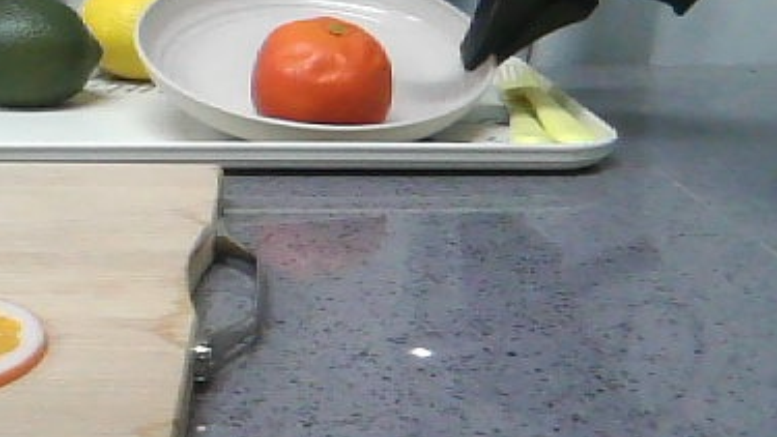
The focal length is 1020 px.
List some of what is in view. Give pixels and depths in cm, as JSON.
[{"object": "orange mandarin", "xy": [305, 69], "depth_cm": 47.8}, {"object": "beige round plate", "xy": [202, 40], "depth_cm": 59.3}, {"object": "green lime", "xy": [1, 50], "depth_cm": 57.3}]
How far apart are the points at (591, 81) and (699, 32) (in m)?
0.11
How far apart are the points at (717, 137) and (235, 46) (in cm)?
44.5
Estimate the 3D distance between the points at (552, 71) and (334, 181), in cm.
35.1
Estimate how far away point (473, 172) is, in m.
0.48
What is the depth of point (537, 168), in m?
0.48
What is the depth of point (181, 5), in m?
0.60
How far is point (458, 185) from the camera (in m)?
0.48
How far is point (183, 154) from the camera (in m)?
0.48
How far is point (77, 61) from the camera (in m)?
0.59
